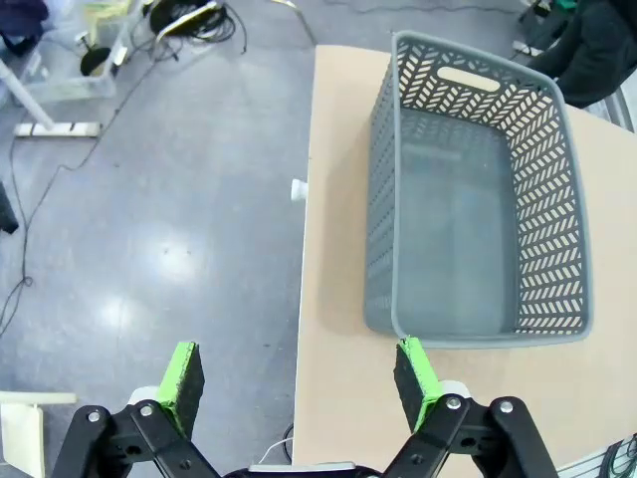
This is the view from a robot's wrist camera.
1. Depth check: is the surface at 131,282 in front of the surface at 171,88 from the camera's point of view?
Yes
2. Which is farther from the spot the photo was taken from, the surface at 449,246 or the surface at 150,367?
surface at 150,367
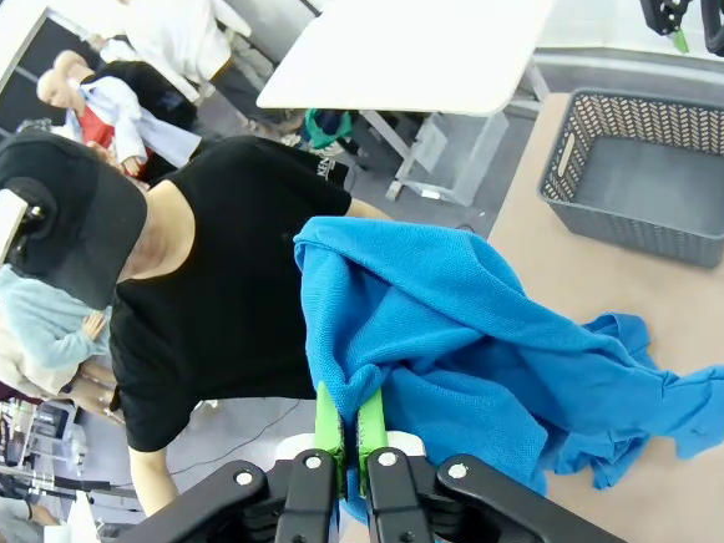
3. Depth check: is the surface at 191,214 in front of the surface at 430,136 from the camera's point of view?
Yes
4. Which is farther from the spot the photo was taken from, the surface at 612,448 or the surface at 595,57?
surface at 595,57
